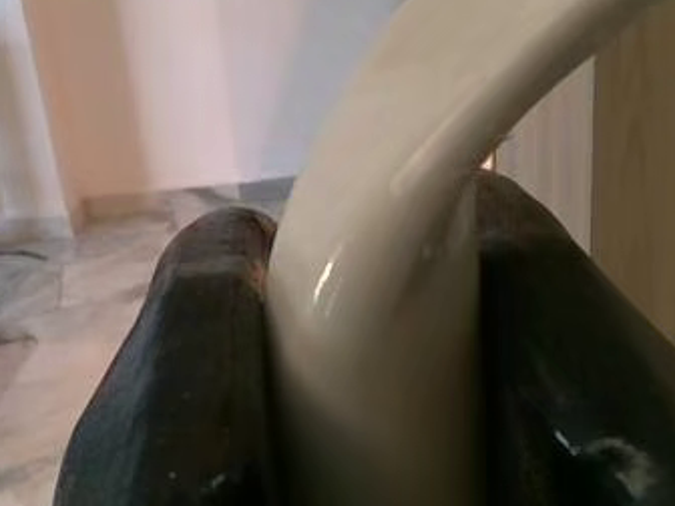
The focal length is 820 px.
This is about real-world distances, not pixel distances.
Question: Next, the distance between point (382, 440) and point (463, 412).
Answer: 0.007 m

Question: Distance of point (451, 466) from camera < 0.05 m? Return a boolean.
Answer: false

Question: What depth would a depth sensor at the camera report for point (352, 346)?
Answer: 0.064 m

Question: Under 0.1 m from the camera, point (330, 496)? Return a boolean.
Answer: true

Question: How far is point (348, 422) away from point (346, 500)?
Answer: 0.008 m

Question: distance camera point (348, 422)
Answer: 0.066 m

